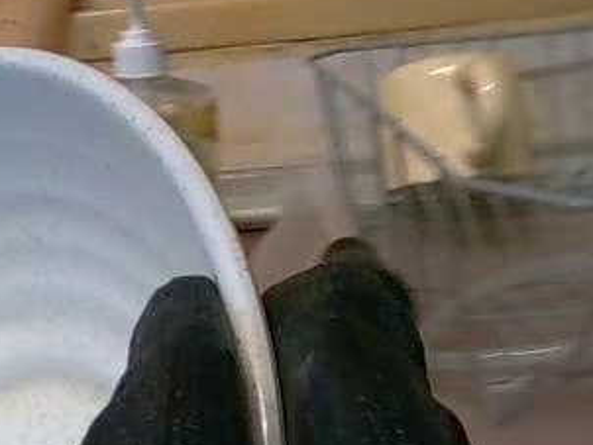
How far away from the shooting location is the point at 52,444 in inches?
5.84

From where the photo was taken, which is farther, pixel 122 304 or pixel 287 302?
pixel 122 304

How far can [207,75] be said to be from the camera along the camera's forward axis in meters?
0.565

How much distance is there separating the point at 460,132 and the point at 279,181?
0.497ft

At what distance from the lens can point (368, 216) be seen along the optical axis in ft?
1.662

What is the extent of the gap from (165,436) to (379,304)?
28mm

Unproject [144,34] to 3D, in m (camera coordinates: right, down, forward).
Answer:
(-0.087, -0.107, 0.443)

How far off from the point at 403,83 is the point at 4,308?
371 millimetres

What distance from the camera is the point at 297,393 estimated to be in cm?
7.2

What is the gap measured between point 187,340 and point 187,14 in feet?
1.702

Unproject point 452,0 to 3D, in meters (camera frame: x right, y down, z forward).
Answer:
(0.108, -0.157, 0.582)

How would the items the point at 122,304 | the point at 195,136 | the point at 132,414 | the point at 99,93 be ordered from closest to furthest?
the point at 132,414 → the point at 99,93 → the point at 122,304 → the point at 195,136

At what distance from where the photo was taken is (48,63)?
0.385 feet

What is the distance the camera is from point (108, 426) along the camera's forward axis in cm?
6.6

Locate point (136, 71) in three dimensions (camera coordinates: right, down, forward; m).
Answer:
(-0.092, -0.086, 0.445)

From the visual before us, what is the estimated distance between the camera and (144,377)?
0.231ft

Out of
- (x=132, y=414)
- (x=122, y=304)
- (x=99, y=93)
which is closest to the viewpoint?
(x=132, y=414)

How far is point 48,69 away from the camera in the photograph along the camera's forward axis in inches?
4.61

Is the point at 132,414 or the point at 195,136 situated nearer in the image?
the point at 132,414

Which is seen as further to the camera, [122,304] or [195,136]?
[195,136]

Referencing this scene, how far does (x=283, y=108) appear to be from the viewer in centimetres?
57.6

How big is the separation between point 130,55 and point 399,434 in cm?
40.8
